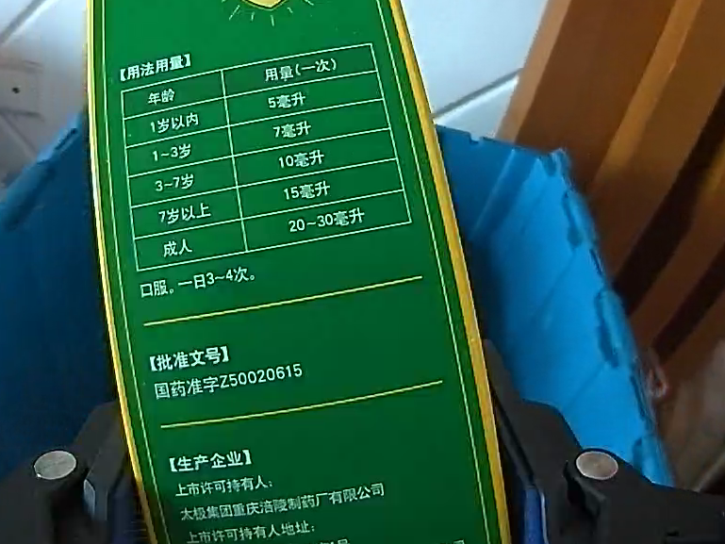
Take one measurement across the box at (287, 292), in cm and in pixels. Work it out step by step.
True size ≈ 5.9 cm
Opposite edges: (108, 320), (467, 265)
Size in pixels = √((467 - 108)² + (320 - 265)²) = 363 px
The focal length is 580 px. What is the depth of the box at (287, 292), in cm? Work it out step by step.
Distance from the camera = focal length × true size / size in pixels = 580 × 5.9 / 363 = 9.4 cm
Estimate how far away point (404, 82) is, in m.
0.099
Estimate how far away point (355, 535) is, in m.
0.080
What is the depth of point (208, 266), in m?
0.091
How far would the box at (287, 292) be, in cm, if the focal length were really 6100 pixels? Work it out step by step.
Distance from the camera = focal length × true size / size in pixels = 6100 × 5.9 / 363 = 99.1 cm
